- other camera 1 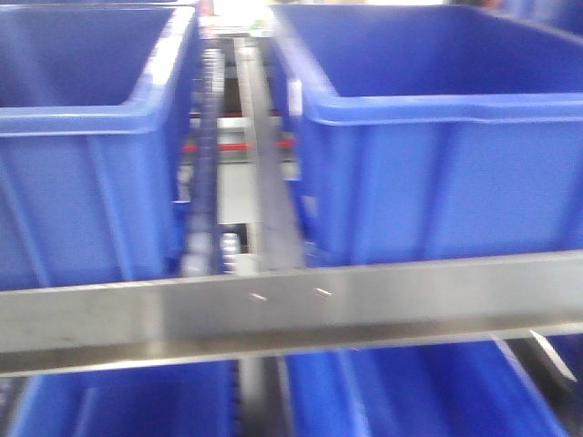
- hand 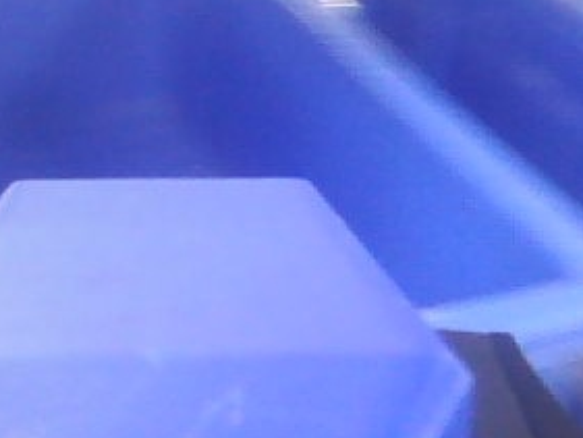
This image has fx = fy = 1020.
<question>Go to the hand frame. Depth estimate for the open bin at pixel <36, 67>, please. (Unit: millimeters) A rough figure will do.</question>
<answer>716 millimeters</answer>
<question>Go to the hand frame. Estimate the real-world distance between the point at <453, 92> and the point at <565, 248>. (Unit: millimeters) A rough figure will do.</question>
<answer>301 millimeters</answer>
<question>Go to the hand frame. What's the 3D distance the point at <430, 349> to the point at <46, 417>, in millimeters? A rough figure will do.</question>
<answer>29 millimeters</answer>
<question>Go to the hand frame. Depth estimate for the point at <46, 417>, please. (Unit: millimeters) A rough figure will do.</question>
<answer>70 millimeters</answer>
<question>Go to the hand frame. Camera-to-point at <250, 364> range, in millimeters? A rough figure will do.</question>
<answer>76 millimeters</answer>
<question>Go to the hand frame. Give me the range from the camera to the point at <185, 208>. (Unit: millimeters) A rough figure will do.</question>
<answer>105 millimeters</answer>
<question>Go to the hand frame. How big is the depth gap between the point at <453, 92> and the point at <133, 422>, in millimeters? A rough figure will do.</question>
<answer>587 millimeters</answer>
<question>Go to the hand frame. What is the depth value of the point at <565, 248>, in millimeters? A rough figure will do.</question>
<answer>370 millimeters</answer>
